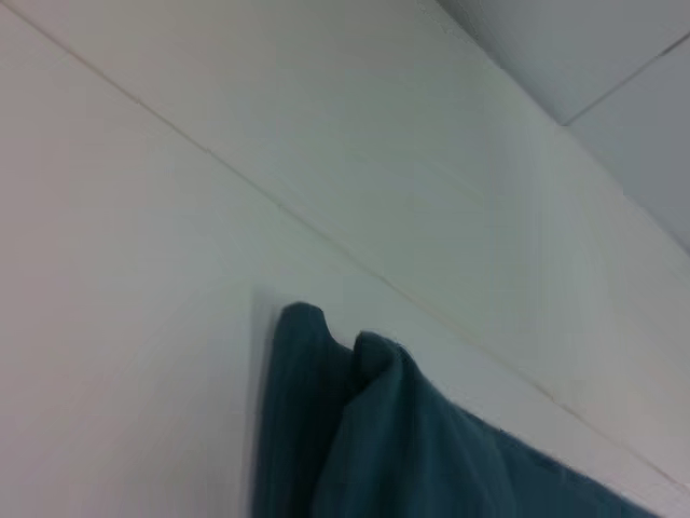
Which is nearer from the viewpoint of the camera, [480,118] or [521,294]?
[521,294]

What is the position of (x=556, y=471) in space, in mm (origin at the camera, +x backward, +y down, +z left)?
(-363, 114, -120)

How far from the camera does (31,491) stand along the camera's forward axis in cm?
17.0

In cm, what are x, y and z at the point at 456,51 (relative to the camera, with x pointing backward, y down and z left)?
(-73.3, -23.5, -13.2)

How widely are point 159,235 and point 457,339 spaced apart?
0.611 ft

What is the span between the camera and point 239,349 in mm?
249

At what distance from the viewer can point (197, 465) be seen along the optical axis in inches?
8.20

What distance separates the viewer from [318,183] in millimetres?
358

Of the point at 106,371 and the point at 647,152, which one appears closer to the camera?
the point at 106,371

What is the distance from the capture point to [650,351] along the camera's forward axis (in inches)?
24.03

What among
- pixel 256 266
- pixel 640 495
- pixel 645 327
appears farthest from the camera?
pixel 645 327

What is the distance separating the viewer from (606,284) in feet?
2.089

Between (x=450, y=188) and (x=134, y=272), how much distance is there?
307 mm

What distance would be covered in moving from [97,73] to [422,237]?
211 mm

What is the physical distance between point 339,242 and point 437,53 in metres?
0.403

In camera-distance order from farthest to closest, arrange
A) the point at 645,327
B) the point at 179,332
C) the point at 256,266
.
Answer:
the point at 645,327 > the point at 256,266 > the point at 179,332

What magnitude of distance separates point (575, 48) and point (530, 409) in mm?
613

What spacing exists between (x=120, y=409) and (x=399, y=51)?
46.8 centimetres

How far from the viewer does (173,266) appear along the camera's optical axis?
24.9cm

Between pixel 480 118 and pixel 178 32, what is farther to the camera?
pixel 480 118

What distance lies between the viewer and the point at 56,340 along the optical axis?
0.652 ft

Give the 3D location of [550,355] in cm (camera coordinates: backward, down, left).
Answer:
(-44.5, 6.2, -14.3)

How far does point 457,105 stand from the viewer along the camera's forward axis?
2.038 ft
